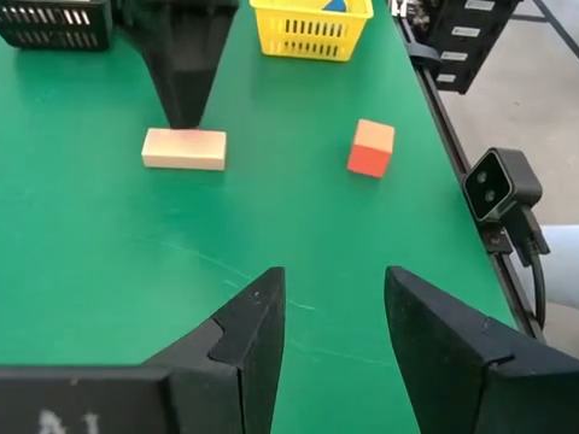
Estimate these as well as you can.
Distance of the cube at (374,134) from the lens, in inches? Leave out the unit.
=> 11.9
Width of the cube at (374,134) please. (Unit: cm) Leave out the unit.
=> 3.0
